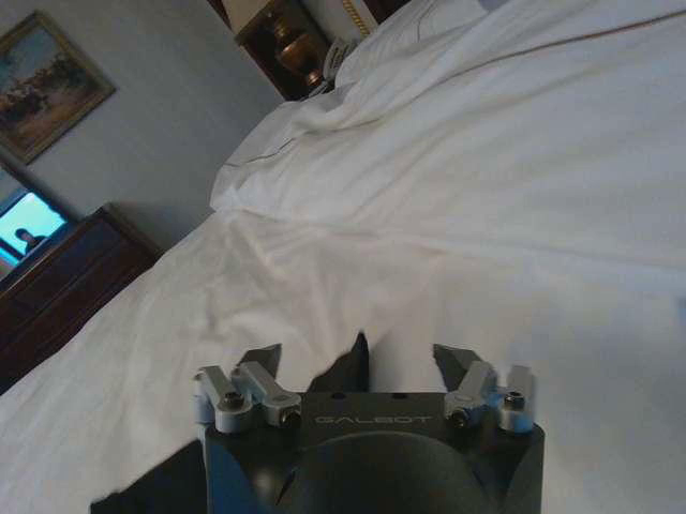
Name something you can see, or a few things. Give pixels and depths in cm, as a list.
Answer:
- sleeve [356, 365]: 33.2 cm

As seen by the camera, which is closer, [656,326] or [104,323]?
[656,326]

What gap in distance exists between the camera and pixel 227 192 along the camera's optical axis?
1.076 metres

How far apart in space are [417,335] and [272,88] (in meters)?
3.378

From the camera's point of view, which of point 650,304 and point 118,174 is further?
point 118,174

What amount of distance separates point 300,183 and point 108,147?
9.526 feet

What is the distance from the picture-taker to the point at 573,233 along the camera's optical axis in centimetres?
24.8

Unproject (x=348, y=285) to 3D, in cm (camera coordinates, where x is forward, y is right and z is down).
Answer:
(45.8, 1.2, 2.8)

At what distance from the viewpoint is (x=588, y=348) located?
23.1cm

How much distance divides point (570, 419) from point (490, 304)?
10.0 cm

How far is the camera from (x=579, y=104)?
277 mm

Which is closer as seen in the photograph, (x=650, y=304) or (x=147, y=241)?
(x=650, y=304)

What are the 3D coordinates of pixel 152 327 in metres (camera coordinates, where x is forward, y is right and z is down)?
(0.767, -0.340, 0.123)

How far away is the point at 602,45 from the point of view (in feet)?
0.929

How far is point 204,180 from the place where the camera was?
10.663 ft

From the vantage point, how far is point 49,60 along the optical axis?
107.54 inches

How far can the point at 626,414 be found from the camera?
0.197 metres

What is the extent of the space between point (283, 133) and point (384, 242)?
22.58 inches
